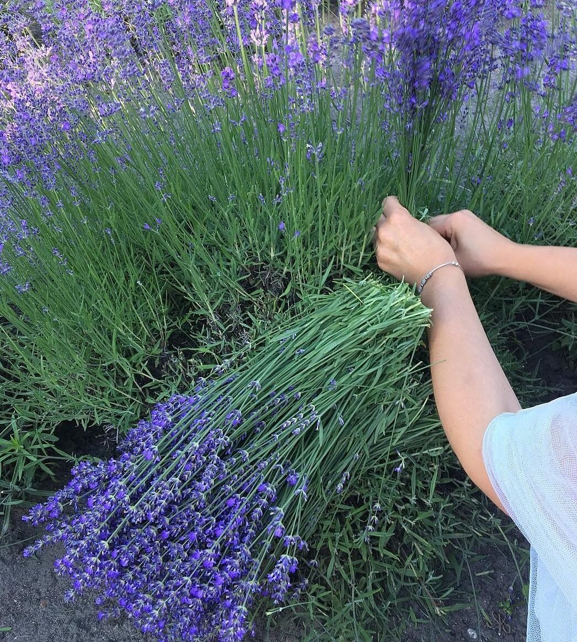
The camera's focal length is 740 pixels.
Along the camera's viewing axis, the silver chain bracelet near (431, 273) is 0.89 m out.
